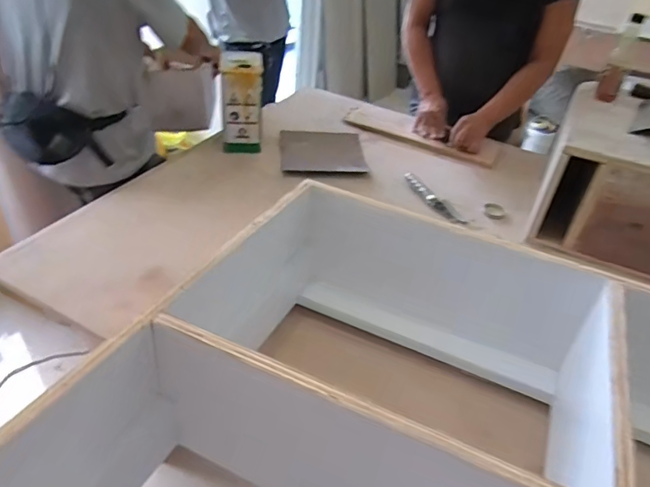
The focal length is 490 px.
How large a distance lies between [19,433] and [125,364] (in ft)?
0.37

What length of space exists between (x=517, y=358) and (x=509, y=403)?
76mm

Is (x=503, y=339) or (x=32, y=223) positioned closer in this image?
(x=503, y=339)

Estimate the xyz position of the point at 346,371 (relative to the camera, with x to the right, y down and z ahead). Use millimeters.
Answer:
(36, 215, 831)

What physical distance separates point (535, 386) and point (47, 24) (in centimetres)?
116.8

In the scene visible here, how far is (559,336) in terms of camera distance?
0.78 metres

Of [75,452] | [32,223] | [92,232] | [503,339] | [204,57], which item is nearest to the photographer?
[75,452]

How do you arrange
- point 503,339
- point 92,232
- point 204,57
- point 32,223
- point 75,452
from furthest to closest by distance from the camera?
1. point 204,57
2. point 32,223
3. point 92,232
4. point 503,339
5. point 75,452

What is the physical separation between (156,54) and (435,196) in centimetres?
105.8

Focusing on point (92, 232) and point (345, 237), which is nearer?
point (345, 237)

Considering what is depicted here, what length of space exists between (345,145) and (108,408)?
1108mm

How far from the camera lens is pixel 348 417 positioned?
55.50 inches

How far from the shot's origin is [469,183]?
1.35 metres

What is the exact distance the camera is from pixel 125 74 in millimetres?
1160

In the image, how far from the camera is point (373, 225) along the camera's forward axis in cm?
87.5

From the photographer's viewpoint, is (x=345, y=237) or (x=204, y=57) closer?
(x=345, y=237)

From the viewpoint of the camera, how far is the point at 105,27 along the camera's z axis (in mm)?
1018

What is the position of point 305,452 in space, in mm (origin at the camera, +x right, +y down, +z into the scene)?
(-55, 598, 1412)

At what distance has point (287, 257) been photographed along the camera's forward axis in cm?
81.6

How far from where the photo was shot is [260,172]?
1.33 m

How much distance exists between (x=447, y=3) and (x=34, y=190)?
1299 mm

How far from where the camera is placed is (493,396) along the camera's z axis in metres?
0.81

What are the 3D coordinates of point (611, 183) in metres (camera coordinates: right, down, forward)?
(0.581, -0.122, 1.001)
